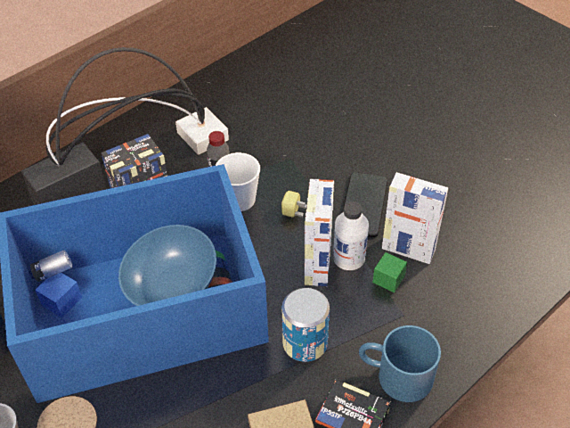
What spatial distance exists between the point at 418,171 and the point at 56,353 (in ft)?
2.559

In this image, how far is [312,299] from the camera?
1.245 metres

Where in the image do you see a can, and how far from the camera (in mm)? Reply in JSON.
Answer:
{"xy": [305, 324], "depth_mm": 1215}

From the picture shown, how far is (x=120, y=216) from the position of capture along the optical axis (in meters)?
1.359

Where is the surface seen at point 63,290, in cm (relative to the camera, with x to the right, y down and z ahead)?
(-37.2, 12.8, 133.6)

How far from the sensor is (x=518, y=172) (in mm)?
1572

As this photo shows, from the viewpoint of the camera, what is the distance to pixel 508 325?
52.70 inches

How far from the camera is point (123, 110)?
1.696 meters

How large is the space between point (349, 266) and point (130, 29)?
648 millimetres

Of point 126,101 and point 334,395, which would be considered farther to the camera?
point 126,101

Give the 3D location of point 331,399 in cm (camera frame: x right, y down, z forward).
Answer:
(7.2, 28.5, 121.9)

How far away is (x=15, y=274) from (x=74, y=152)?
314 mm

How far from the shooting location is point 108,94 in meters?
1.641

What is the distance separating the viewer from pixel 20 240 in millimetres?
1331

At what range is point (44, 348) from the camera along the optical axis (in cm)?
115.5

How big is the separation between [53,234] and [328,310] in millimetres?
485

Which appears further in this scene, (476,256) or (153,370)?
(476,256)

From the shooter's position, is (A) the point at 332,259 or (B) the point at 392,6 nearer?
(A) the point at 332,259

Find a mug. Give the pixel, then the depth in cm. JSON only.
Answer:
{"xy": [408, 358], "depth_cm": 129.6}
